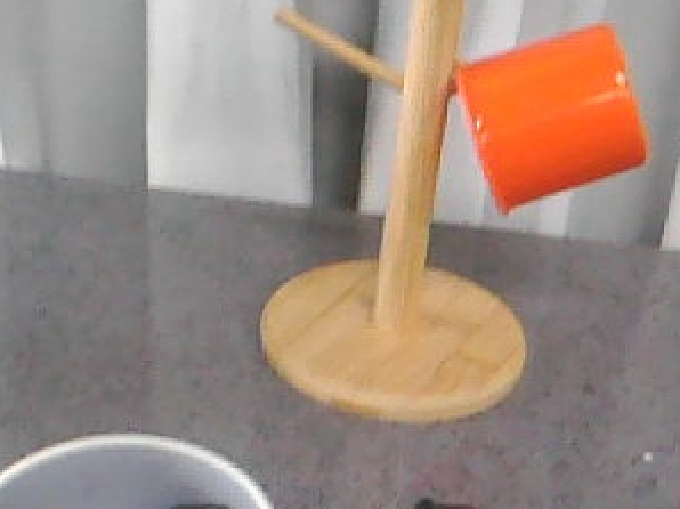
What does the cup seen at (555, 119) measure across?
6.6 centimeters.

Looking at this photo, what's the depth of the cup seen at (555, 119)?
46.6 centimeters.

